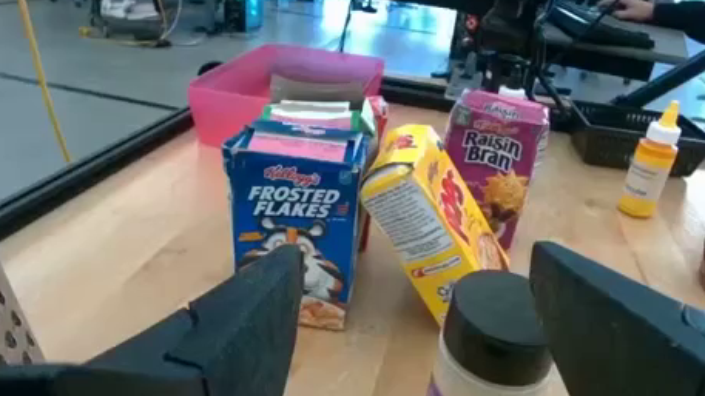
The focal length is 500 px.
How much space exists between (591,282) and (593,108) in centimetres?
66.1

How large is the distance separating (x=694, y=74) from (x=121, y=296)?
2.336 feet

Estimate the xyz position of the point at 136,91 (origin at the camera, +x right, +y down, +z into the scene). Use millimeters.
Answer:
(-1374, -681, 3181)

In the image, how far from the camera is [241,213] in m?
0.29

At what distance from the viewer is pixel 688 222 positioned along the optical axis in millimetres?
498

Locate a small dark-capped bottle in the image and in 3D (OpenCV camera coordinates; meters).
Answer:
(488, 352), at (0.049, 0.055, 0.181)

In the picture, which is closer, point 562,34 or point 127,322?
point 127,322

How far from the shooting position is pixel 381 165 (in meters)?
0.29

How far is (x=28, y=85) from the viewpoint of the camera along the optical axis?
125.00 inches

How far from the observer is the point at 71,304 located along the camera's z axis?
332mm

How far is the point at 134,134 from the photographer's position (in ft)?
1.75

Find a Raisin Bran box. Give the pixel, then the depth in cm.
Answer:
[502,168], 39.5 cm

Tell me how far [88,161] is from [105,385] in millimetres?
490

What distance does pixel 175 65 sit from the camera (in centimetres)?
378.7

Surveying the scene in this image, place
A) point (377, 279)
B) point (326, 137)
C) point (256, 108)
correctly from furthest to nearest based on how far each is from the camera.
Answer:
1. point (256, 108)
2. point (377, 279)
3. point (326, 137)

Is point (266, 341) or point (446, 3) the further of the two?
point (446, 3)

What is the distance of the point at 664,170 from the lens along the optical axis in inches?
18.44

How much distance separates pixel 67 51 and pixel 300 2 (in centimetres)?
250.3

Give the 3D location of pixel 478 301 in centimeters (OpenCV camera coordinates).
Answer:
(4.8, 3.9, 19.1)
